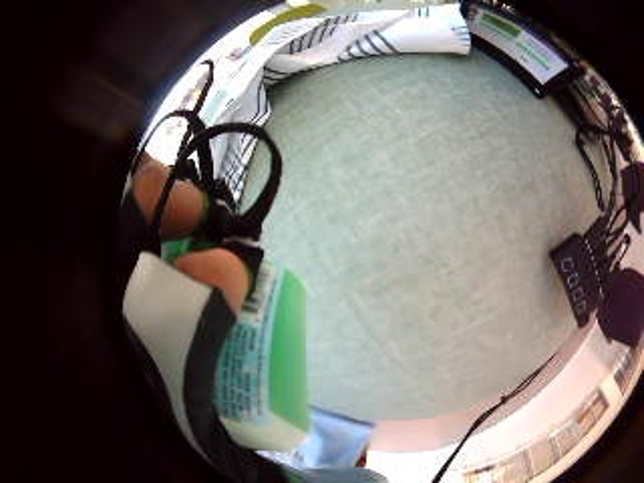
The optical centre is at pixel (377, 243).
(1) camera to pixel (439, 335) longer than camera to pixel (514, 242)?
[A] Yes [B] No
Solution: [A]
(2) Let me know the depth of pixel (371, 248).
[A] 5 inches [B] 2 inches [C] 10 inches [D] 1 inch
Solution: [A]
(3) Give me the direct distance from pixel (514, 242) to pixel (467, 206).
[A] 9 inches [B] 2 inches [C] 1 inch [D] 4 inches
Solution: [B]
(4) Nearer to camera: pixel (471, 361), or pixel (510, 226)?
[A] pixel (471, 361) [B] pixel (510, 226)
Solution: [B]
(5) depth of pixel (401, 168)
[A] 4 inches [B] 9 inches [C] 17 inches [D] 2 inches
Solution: [A]
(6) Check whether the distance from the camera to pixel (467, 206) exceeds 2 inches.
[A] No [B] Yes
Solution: [B]
